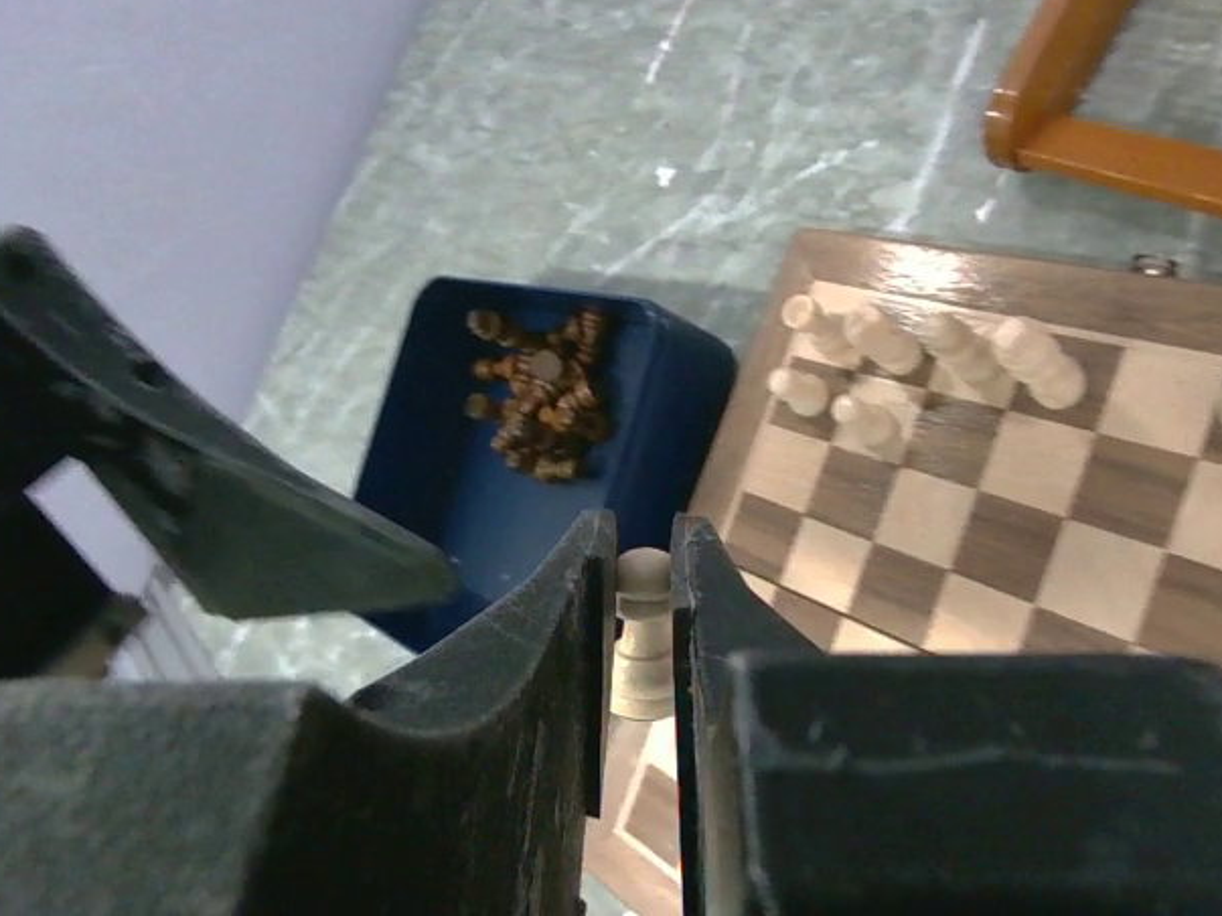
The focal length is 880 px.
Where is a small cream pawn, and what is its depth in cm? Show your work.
Position in the image: (641, 681)
Edges: (641, 548), (641, 718)
Apparent span = 718 − 548 = 170 px
Real span ≈ 2.9 cm
Depth = focal length × real span ÷ apparent span = 880 × 2.9 ÷ 170 = 15.0 cm
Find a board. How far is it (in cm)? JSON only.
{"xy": [1077, 529], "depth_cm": 28.3}
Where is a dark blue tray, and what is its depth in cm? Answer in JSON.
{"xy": [493, 515], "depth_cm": 48.7}
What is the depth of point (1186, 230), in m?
0.31
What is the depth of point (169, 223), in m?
0.63
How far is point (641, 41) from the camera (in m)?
0.51
